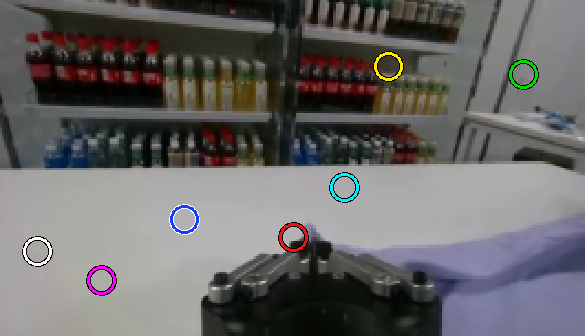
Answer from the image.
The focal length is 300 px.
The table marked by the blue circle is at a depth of 38.2cm.
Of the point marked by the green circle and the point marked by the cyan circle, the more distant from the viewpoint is the point marked by the green circle.
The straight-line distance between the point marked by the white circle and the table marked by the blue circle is 14.6cm.
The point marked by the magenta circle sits 27.8cm from the camera.
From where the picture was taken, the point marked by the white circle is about 30.4cm away.
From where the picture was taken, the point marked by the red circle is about 37.0cm away.
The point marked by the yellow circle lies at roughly 179.2cm from the camera.
